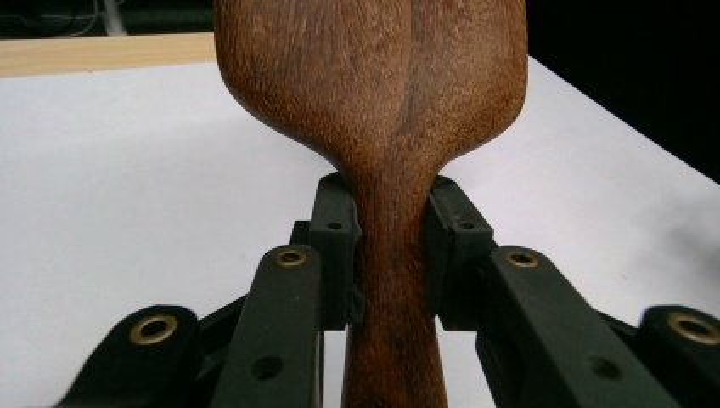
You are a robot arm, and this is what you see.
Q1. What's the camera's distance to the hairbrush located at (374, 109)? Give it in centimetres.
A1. 7.4 centimetres

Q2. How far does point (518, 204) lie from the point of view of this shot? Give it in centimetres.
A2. 34.0 centimetres

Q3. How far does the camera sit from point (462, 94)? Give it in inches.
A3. 3.0 inches

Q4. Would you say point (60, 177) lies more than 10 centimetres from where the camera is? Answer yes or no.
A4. yes

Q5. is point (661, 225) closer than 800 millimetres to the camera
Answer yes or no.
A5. yes

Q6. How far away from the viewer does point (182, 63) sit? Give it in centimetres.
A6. 38.0 centimetres

